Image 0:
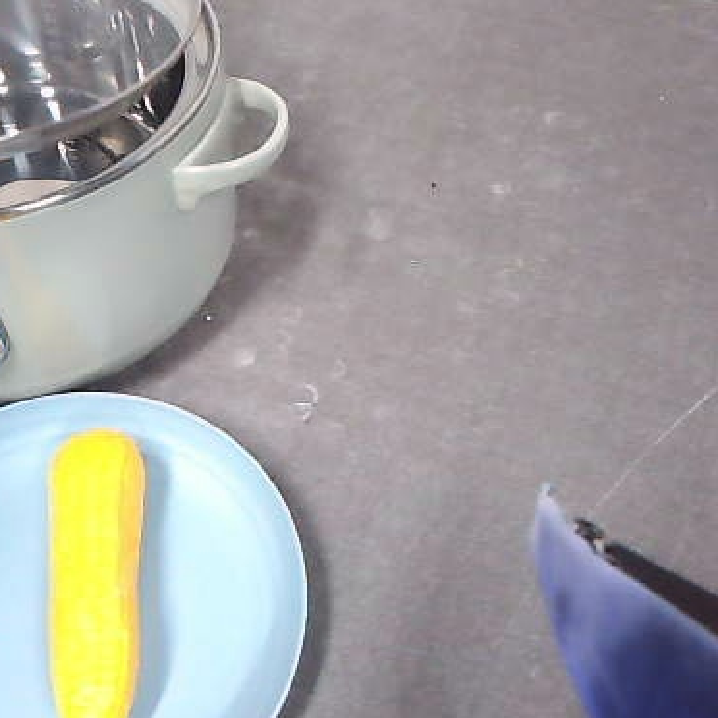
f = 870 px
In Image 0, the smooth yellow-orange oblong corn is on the left.
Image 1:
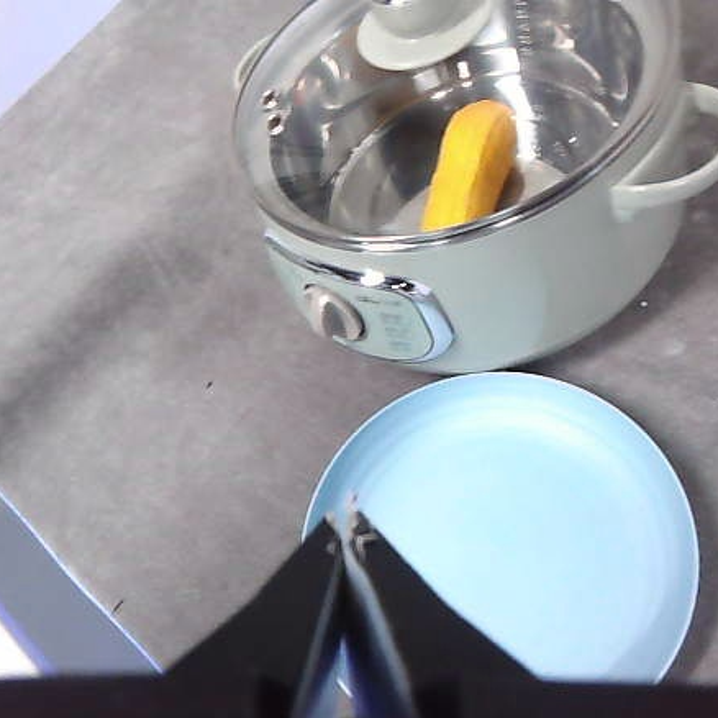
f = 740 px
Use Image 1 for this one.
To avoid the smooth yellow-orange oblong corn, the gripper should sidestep left.
